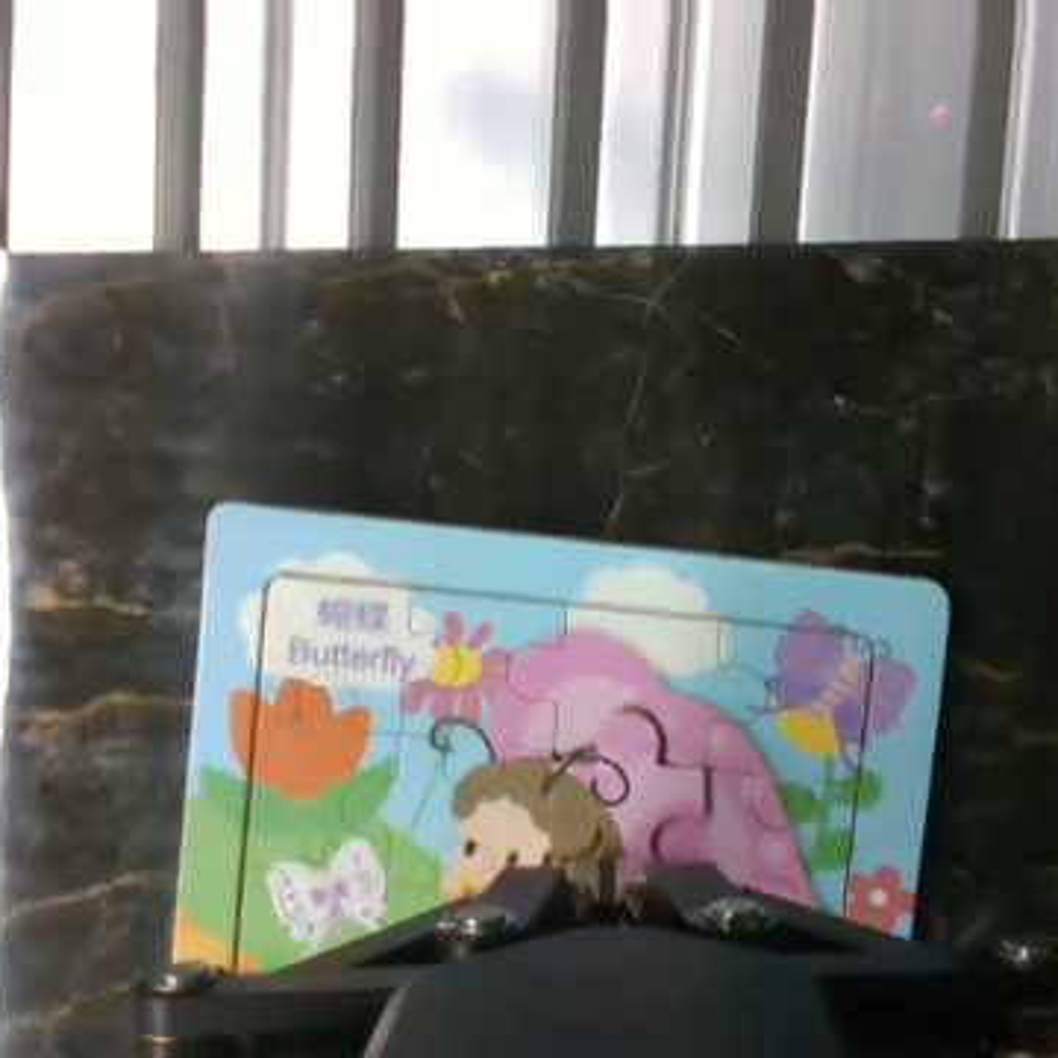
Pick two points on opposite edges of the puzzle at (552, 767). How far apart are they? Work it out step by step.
Physical span ≈ 14.7 cm
Endpoints: (195, 734), (924, 802)
Apparent span = √((924 − 195)² + (802 − 734)²) = 732 px
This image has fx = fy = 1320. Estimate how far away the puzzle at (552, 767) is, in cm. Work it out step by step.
Depth = focal length × physical span / apparent span = 1320 × 14.7 / 732 = 26.5 cm
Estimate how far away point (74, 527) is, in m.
0.271
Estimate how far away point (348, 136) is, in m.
0.263
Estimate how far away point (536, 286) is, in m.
0.261
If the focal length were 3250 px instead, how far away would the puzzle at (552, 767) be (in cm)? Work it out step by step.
Depth = focal length × physical span / apparent span = 3250 × 14.7 / 732 = 65.3 cm
